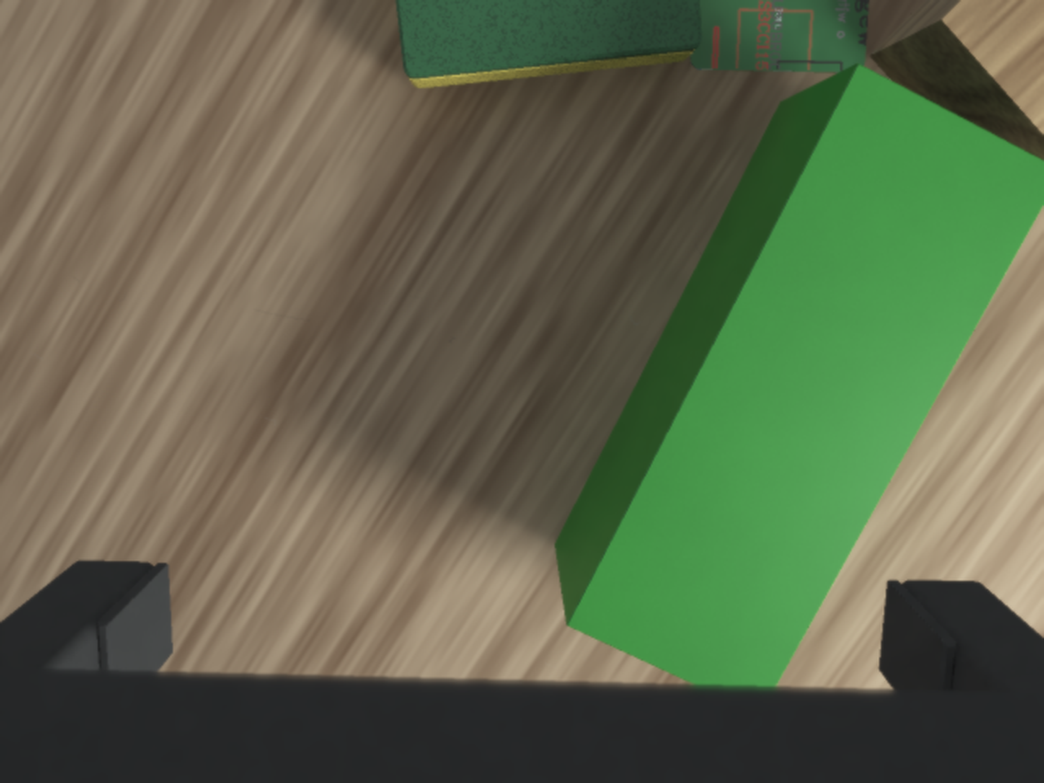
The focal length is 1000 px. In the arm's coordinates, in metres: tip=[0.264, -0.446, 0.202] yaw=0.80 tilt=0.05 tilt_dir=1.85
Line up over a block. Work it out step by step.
Block: at (793, 377)
Spot straight below the gripper: (517, 407)
Error right in the image ≈ 0.069 m
Error up in the image ≈ 0.021 m
Image right, in the arm's axes = (cos(yaw), sin(yaw)) = (cos(0.80), sin(0.80)) = (0.697, 0.717)
Image up, in the arm's axes = (-sin(yaw), cos(yaw)) = (-0.717, 0.697)
Move = error right × image right + error up × image up = 0.069 × (0.697, 0.717) + 0.021 × (-0.717, 0.697) = (0.033, 0.064) m
Target = tip + move = (0.264, -0.446) + (0.033, 0.064) = (0.297, -0.382) m
Distance to move = √(0.033² + 0.064²) = 0.072 m
Lined up already (within 0.02 m)? 0.072 ≥ 0.02, so no
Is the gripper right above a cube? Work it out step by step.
Cube: at (976, 64)
Spot straight below the gripper: (517, 407)
Error right in the image ≈ 0.118 m
Error up in the image ≈ 0.101 m
Image right, in the arm's axes = (cos(yaw), sin(yaw)) = (cos(0.80), sin(0.80)) = (0.697, 0.717)
Image up, in the arm's axes = (-sin(yaw), cos(yaw)) = (-0.717, 0.697)
Move = error right × image right + error up × image up = 0.118 × (0.697, 0.717) + 0.101 × (-0.717, 0.697) = (0.010, 0.155) m
Target = tip + move = (0.264, -0.446) + (0.010, 0.155) = (0.274, -0.291) m
Distance to move = √(0.010² + 0.155²) = 0.155 m
Lined up (within 0.02 m)? 0.155 ≥ 0.02, so no
